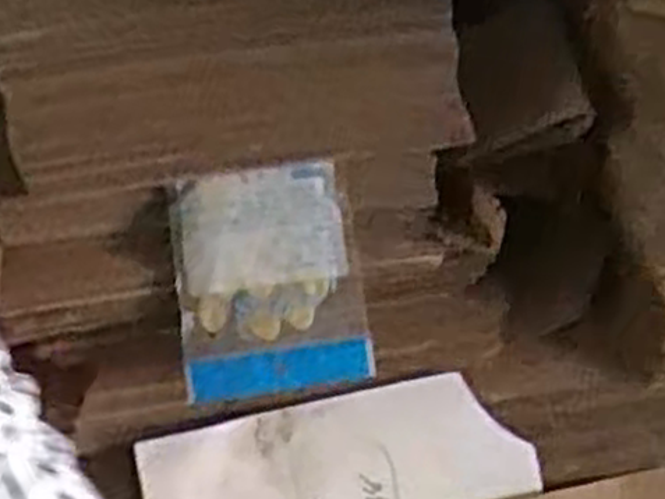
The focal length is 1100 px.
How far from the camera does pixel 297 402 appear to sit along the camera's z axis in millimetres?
872

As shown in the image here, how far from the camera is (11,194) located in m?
0.81

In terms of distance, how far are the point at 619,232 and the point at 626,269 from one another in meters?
0.04

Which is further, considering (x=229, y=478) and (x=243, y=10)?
(x=229, y=478)

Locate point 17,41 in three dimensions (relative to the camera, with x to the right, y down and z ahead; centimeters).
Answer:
(-21.2, -14.2, 77.0)

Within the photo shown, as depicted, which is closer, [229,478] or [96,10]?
[96,10]

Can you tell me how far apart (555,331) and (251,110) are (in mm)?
318

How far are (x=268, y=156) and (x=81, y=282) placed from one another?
0.17 meters

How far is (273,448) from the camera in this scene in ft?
2.86

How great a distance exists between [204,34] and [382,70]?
128 mm

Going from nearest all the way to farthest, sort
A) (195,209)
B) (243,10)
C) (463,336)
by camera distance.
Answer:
(243,10)
(195,209)
(463,336)

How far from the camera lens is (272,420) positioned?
0.87 metres

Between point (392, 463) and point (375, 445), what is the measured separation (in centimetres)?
2.0

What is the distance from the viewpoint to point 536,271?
894mm

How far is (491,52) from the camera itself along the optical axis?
0.91m

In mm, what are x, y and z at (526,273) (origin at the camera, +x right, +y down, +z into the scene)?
(160, 20, 895)

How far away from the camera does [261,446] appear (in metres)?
0.87

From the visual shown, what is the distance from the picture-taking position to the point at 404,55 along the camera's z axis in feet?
2.58

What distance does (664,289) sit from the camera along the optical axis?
87.6 cm

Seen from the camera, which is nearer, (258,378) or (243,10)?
(243,10)

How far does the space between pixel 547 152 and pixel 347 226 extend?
167 mm

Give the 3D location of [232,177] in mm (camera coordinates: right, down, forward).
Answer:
(-73, -53, 822)

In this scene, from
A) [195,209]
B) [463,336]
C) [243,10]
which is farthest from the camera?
[463,336]
